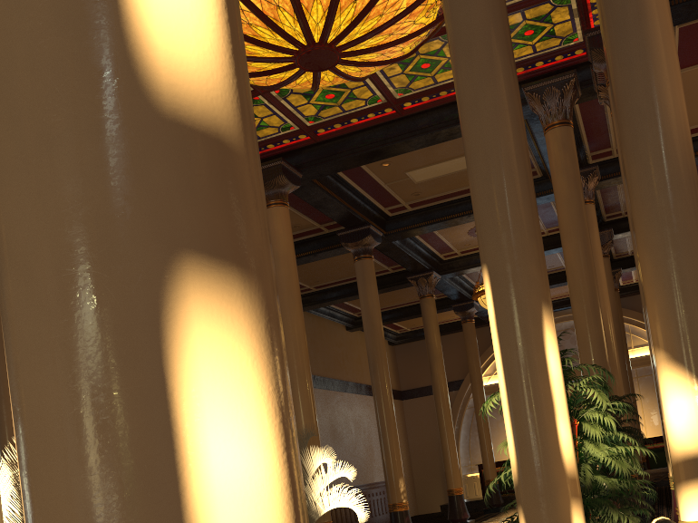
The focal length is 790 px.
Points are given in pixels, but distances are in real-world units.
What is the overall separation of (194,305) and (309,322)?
20.3 meters

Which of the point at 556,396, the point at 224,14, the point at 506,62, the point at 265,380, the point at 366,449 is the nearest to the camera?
the point at 265,380

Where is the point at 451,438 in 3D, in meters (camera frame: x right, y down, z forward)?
(2.34, 3.91, 17.30)

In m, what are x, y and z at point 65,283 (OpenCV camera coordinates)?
(-0.32, 0.03, 0.93)

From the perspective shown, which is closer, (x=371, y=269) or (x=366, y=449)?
(x=371, y=269)

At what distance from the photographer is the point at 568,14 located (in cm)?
944

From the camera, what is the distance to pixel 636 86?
4.19 metres

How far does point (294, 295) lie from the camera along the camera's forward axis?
36.4 feet

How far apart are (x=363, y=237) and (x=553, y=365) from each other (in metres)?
10.4

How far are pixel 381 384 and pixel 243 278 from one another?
13.1 meters

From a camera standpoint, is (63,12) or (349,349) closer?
(63,12)

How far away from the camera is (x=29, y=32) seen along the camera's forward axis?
101 centimetres

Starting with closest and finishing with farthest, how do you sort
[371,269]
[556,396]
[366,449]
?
[556,396], [371,269], [366,449]

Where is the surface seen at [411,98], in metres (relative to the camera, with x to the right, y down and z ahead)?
(0.78, -2.04, 10.77)

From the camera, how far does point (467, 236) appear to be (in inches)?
672

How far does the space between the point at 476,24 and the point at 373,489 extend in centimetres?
1958

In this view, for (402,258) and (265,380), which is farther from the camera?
(402,258)

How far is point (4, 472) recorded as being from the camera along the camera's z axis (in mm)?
6410

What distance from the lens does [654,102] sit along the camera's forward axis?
13.5 ft

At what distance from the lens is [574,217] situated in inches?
385

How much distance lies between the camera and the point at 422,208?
1493 cm

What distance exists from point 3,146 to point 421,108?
10.3 metres

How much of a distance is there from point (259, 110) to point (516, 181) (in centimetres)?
674
